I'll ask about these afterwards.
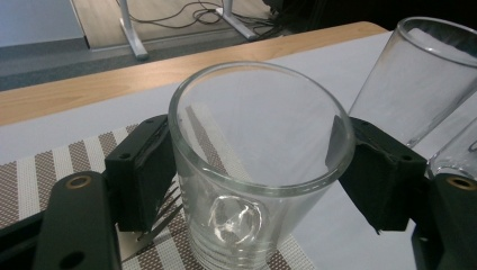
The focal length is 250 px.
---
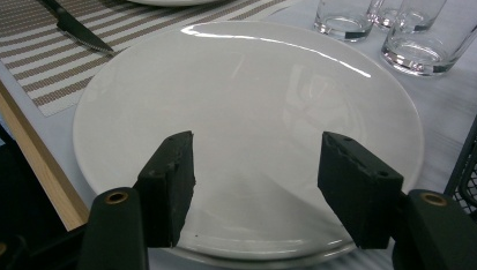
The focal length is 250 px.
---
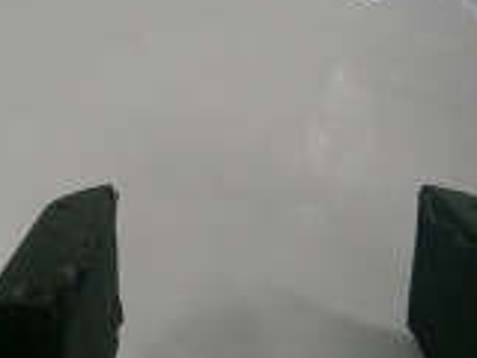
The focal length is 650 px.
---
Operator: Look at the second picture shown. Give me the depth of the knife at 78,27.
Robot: ~10.0 inches
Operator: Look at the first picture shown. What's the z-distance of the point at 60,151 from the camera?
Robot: ~7.5 inches
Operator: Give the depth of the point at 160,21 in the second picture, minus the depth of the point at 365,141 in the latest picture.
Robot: 4.3 inches
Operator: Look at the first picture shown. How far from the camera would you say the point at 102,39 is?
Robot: ~60.8 inches
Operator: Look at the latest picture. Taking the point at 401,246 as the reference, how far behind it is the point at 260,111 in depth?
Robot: ~1.3 inches
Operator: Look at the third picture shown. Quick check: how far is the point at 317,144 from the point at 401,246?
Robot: ~1.4 inches
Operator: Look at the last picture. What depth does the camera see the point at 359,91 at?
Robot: ~7.0 inches
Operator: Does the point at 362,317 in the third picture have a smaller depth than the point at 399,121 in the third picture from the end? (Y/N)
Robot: Y
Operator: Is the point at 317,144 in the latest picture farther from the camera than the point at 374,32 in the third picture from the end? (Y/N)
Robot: N
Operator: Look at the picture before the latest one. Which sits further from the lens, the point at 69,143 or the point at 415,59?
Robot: the point at 415,59
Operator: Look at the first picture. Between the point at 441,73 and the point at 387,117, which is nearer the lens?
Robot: the point at 441,73
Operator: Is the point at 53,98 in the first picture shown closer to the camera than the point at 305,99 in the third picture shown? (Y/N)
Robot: N
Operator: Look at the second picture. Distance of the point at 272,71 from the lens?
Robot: ~8.0 inches
